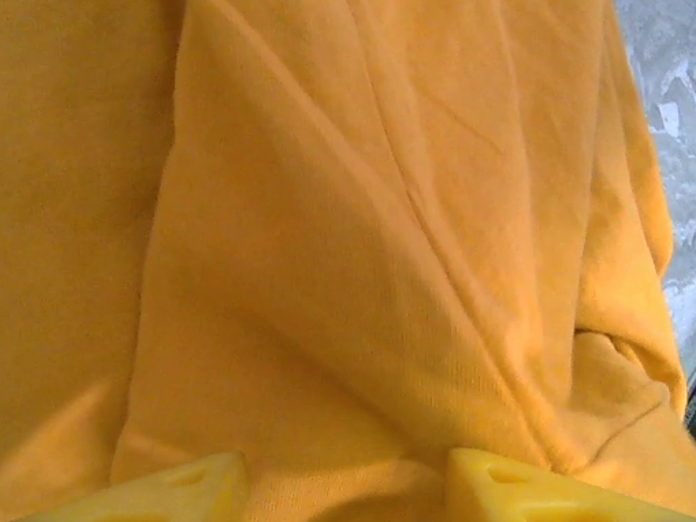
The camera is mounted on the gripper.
Prompt: Which is closer: the point at (498, 161), the point at (520, 381)? Return JSON.
Response: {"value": "point at (520, 381)"}

Prompt: Estimate the distance from the camera to the point at (241, 224). (in millimetres) Return JSON.
Response: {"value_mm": 101}

Prompt: closer one? the point at (92, 38) / the point at (513, 469)
Return JSON.
Response: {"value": "point at (513, 469)"}

Prompt: How far apart, point to point, are the point at (92, 38) and the point at (498, 161)? (in millimetres) Return JSON.
Response: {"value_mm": 90}

